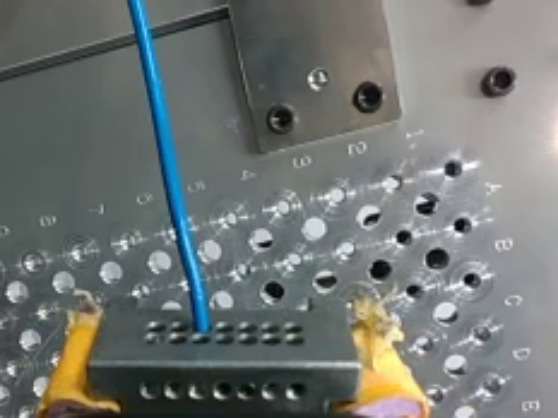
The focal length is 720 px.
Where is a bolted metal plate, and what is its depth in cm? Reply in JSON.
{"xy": [309, 66], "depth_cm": 25.2}
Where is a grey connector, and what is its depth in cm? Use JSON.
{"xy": [220, 366], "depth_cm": 10.9}
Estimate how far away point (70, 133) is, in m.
0.274
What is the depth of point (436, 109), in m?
0.252
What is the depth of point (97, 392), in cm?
11.2
